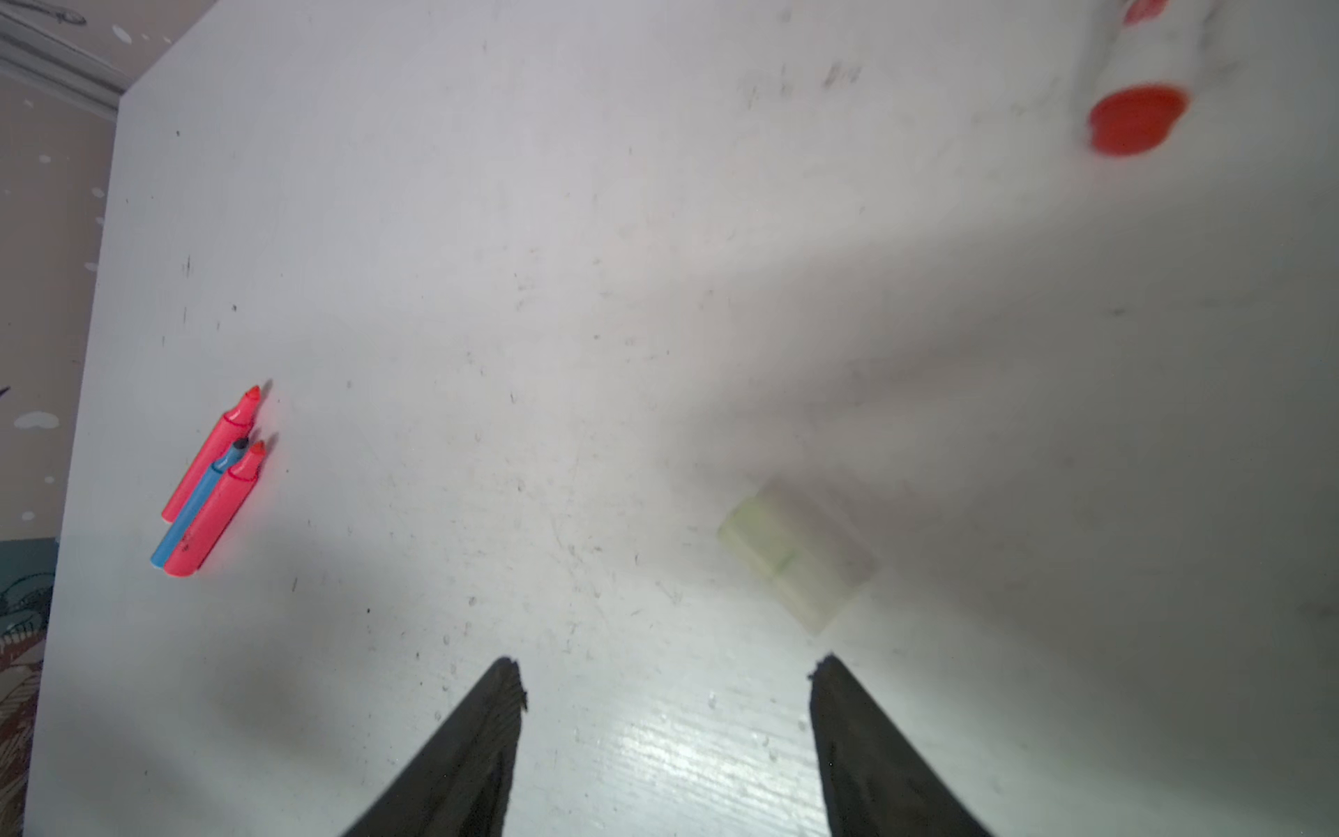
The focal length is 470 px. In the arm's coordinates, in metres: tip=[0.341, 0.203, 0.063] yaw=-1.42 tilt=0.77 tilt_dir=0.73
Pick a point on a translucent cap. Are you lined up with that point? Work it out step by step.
Translucent cap: at (793, 554)
Spot straight below the gripper: (745, 617)
Error right in the image ≈ 0.016 m
Error up in the image ≈ 0.018 m
Image right, in the arm's axes = (cos(yaw), sin(yaw)) = (cos(-1.42), sin(-1.42)) = (0.150, -0.989)
Image up, in the arm's axes = (-sin(yaw), cos(yaw)) = (0.989, 0.150)
Move = error right × image right + error up × image up = 0.016 × (0.150, -0.989) + 0.018 × (0.989, 0.150) = (0.020, -0.013) m
Goal = tip + move = (0.341, 0.203) + (0.020, -0.013) = (0.361, 0.190) m
Length of the move = √(0.020² + (-0.013)²) = 0.024 m
Lined up (within 0.02 m)? 0.024 ≥ 0.02, so no
